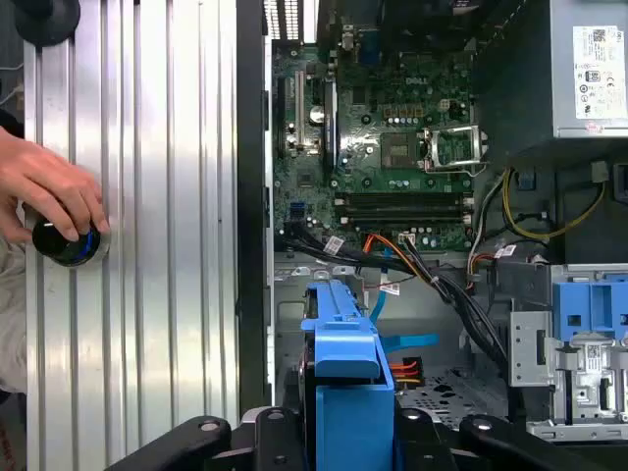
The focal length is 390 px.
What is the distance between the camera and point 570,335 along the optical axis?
307mm

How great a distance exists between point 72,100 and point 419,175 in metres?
0.436

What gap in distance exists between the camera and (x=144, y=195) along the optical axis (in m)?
0.473

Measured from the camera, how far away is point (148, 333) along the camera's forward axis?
1.550 feet

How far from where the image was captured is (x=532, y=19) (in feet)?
1.149

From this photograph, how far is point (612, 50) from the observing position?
1.067 feet

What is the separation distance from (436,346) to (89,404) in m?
0.428

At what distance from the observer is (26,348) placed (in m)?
0.480

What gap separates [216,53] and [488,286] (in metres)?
0.426

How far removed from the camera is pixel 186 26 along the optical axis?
47.8 cm

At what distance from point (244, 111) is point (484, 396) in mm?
357

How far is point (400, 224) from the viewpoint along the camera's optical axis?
1.470 feet

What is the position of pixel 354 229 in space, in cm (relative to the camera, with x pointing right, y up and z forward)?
(5.0, 1.2, 45.4)

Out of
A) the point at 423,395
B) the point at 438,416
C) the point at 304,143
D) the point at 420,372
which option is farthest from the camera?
the point at 304,143

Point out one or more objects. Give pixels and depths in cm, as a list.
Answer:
- black-and-blue knob (68,244): 42.2 cm
- perforated cage floor (442,388): 42.8 cm

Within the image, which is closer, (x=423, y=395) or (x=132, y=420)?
(x=423, y=395)

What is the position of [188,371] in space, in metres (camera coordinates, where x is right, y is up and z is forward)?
(-0.149, -0.160, 0.473)

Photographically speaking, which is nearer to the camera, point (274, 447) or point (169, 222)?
point (274, 447)
